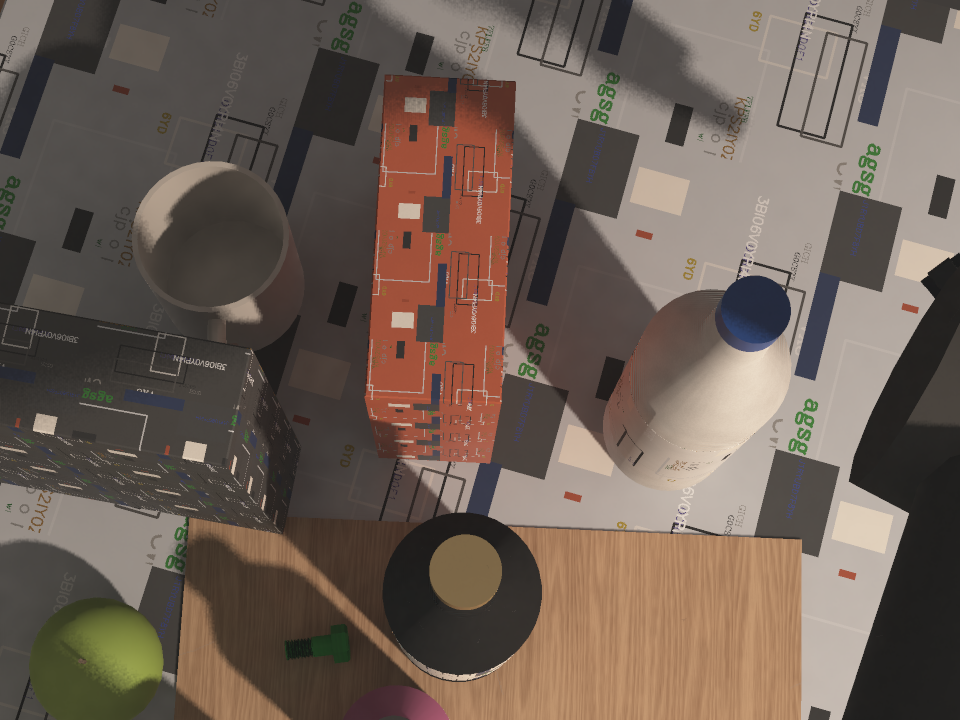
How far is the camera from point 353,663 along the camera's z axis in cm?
99.8

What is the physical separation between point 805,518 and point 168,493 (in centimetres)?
37.6

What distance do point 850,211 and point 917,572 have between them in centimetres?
56.5

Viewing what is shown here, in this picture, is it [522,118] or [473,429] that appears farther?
[522,118]

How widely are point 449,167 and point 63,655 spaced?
338 mm

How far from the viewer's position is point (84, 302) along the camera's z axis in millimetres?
1041

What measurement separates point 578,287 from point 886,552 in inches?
9.48

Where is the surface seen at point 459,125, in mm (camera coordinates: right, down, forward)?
(-10, -117, 863)

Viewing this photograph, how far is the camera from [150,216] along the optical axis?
3.145ft

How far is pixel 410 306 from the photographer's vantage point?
33.19 inches

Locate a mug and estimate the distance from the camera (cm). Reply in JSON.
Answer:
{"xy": [219, 254], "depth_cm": 104.5}

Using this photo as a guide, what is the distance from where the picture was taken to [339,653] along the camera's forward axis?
3.221 ft

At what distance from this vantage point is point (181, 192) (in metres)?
0.973

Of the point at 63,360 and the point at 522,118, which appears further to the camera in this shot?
the point at 522,118

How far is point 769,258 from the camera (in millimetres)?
1056

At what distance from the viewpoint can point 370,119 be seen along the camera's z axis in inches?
42.07

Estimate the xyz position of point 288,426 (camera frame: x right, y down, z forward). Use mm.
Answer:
(-104, 36, 941)

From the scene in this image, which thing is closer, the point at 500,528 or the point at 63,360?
the point at 63,360
